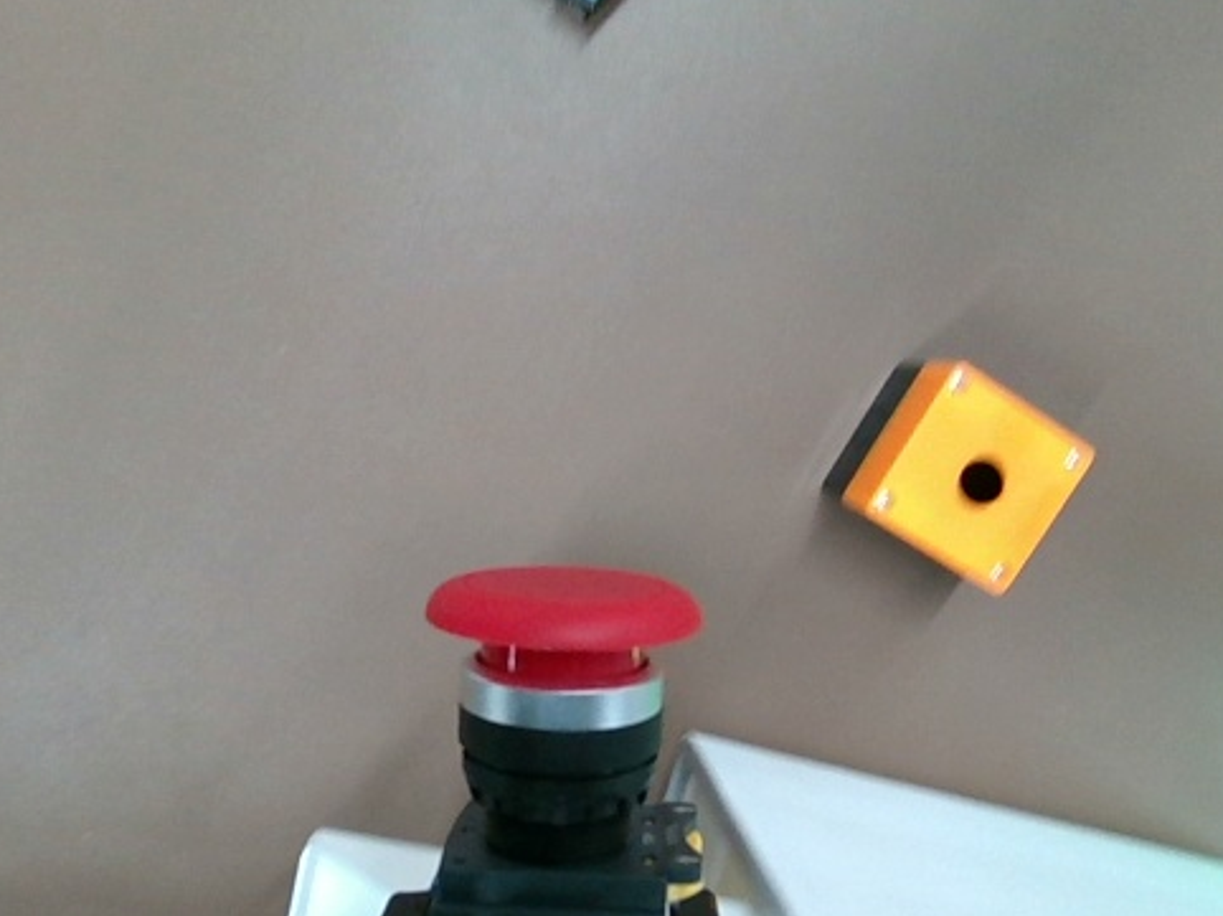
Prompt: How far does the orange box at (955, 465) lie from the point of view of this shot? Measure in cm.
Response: 41.9 centimetres.

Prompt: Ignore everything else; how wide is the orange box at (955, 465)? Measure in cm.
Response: 9.8 centimetres.

